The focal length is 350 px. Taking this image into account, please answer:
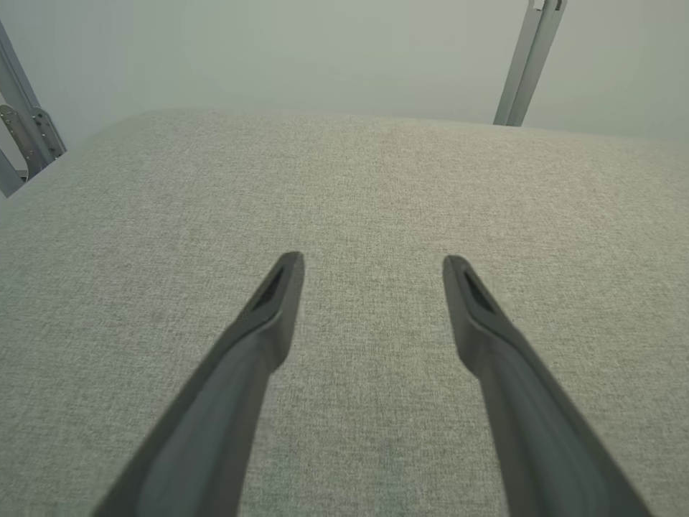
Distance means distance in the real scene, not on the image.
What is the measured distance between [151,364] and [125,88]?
2.148 feet

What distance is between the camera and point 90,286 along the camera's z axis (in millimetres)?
216

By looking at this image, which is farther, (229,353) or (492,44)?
(492,44)

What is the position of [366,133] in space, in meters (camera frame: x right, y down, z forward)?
(0.023, -0.133, 0.370)

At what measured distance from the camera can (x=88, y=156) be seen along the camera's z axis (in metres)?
0.33

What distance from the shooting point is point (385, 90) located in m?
0.65

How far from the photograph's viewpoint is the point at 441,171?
12.43 inches

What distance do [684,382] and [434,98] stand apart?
2.006 feet

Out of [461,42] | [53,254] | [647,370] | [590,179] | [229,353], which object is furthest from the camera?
[461,42]

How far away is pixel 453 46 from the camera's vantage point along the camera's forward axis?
595mm

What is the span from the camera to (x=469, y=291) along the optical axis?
9.2 centimetres

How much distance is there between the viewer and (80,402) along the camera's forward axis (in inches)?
6.73

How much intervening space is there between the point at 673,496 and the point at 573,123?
73.9 cm

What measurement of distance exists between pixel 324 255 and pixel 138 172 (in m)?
0.19

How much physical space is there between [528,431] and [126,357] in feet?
0.63

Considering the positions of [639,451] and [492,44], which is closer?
[639,451]

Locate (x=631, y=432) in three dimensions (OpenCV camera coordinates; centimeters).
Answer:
(14.5, 8.9, 16.8)

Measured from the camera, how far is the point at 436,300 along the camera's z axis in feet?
0.70

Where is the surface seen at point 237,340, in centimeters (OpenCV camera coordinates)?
(-2.4, 1.8, 7.9)

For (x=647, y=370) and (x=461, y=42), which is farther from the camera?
(x=461, y=42)

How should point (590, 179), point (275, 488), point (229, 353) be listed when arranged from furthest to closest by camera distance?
point (590, 179) > point (275, 488) > point (229, 353)

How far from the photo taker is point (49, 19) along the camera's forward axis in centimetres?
54.9

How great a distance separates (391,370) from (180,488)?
141 millimetres
